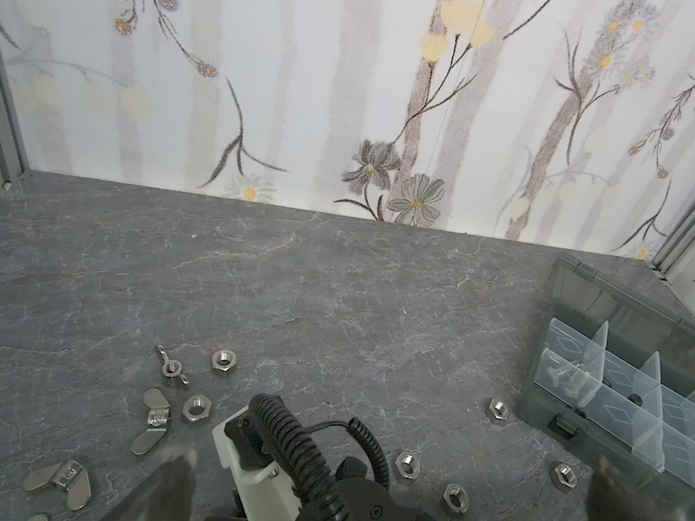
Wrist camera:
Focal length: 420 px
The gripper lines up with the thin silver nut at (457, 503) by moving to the right.
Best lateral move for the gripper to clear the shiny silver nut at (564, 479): left.
